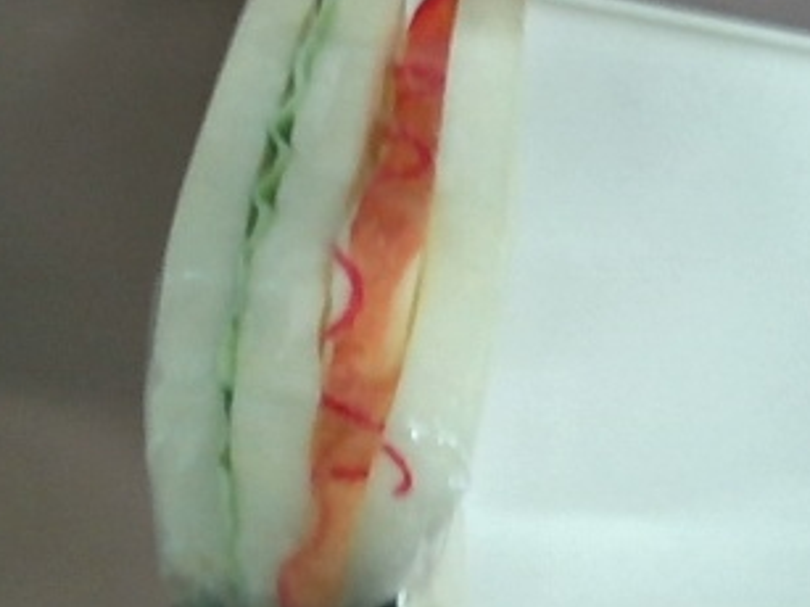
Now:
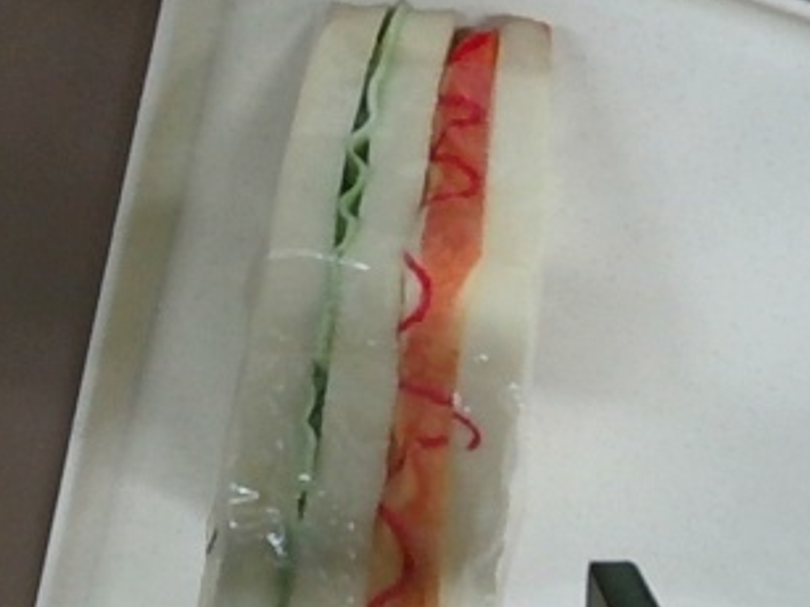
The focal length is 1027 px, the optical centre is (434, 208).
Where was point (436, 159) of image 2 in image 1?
moved
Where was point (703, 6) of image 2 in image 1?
[724, 47]
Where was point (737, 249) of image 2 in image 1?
[777, 241]
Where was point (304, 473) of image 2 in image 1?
moved
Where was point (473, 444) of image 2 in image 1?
moved
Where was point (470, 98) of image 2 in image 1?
moved
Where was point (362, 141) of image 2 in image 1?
moved
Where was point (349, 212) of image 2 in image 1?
moved
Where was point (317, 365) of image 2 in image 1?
moved
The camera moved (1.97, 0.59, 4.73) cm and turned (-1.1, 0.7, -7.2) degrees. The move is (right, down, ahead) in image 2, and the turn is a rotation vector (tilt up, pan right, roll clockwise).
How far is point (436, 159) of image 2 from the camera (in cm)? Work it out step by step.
Same point in image 1: it moved, so can't triangulate
Estimated depth ≈ 19.1 cm
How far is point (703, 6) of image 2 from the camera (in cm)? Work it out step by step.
Same point in image 1: (724, 47)
Lens distortion: small
With the camera's turn undone = (724, 47) rotated by (1.1, -0.7, 7.2) degrees = (730, 64)
Disparity in y = 64 - 6 = 58 px
Pixels from centre = 64 - 208 = -144 px
Depth = (focal length · move down - pixels from centre · move ahead) / disparity = (1027 · 0.59 - (-144) · 4.73) / 58 = (605.93 - (-681.12)) / 58 = 1287.05 / 58 = 22.2 cm
